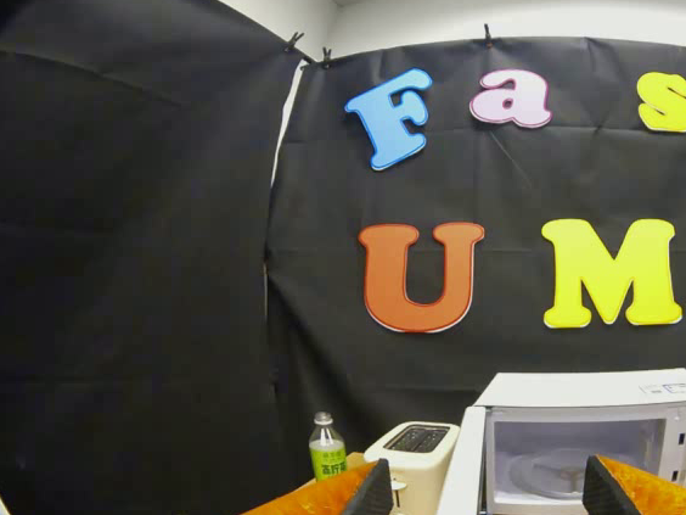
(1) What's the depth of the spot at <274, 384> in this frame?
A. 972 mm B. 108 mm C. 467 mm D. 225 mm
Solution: A. 972 mm
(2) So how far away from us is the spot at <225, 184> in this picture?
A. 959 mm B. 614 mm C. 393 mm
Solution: A. 959 mm
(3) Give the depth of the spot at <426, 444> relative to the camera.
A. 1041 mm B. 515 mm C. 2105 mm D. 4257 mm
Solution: B. 515 mm
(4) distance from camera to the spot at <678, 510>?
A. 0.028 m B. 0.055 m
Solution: B. 0.055 m
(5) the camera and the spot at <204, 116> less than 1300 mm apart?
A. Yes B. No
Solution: A. Yes
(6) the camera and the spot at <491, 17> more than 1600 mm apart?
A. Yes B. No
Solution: B. No
